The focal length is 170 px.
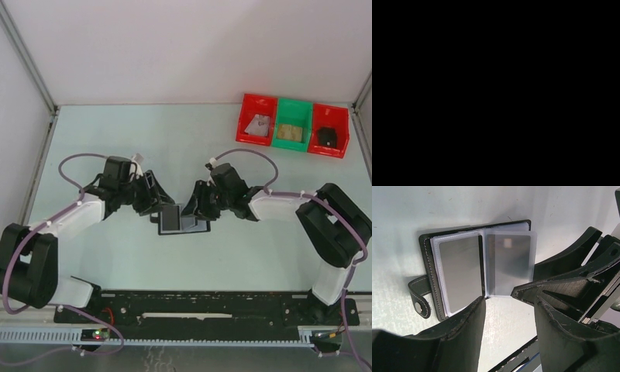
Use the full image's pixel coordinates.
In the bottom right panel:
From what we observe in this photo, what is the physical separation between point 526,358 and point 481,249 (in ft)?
1.086

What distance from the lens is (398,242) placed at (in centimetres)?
15.4

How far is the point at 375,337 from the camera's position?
3.5 cm

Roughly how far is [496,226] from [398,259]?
0.381ft

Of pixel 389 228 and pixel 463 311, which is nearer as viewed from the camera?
pixel 463 311

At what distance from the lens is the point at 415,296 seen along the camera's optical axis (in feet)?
0.556

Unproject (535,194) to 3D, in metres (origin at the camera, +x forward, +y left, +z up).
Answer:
(0.239, -0.058, 0.123)

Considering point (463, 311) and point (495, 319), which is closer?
point (463, 311)

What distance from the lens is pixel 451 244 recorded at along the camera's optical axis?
0.179 meters

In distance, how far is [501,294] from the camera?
228mm

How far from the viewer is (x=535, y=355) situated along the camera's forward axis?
17.48 inches

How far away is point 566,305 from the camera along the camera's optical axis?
187 mm

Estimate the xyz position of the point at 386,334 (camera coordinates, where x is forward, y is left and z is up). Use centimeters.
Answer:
(3.8, 2.4, -1.2)

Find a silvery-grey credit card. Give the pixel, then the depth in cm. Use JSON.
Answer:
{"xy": [461, 273], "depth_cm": 19.7}

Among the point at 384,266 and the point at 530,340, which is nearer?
the point at 384,266

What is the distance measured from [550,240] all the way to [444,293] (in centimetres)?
21.5

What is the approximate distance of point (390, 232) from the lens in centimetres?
14.8

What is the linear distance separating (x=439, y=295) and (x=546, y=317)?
13.4 centimetres
